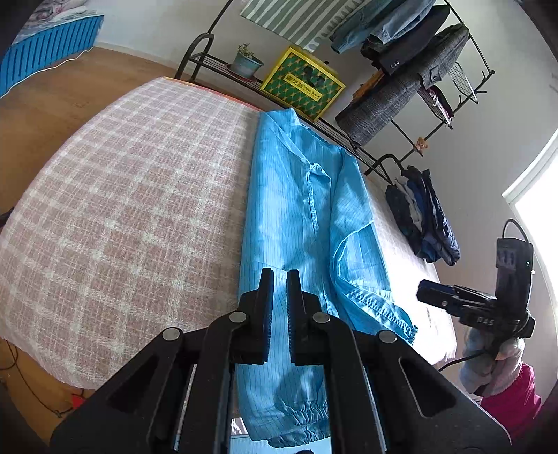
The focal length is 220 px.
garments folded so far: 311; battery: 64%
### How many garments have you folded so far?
311 garments

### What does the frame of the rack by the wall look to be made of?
It looks to be made of dark metal.

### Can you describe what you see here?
A blue garment is spread out on a checked cloth in front of my black gripper, with a rack of clothes by the wall and a gloved hand holding another black device on the right.

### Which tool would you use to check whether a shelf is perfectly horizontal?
A spirit level

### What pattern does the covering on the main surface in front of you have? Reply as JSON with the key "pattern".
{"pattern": "checked"}

### If I'm looking through this camera, how far away is the spot at (363, 89)? Measure in meters. Leave out the unit.
0.866

### Compute the norm of the vector from the checked bed cover located at (115, 217) to the spot at (207, 139). Measure in meters. Leave out the unit.
0.211

### how far past the spot at (118, 225) is the spot at (213, 148), depth-wise
Measure in meters. Leave out the unit.
0.149

### Camera distance of the checked bed cover located at (115, 217)? Measure in meters. Leave out the unit.
0.187

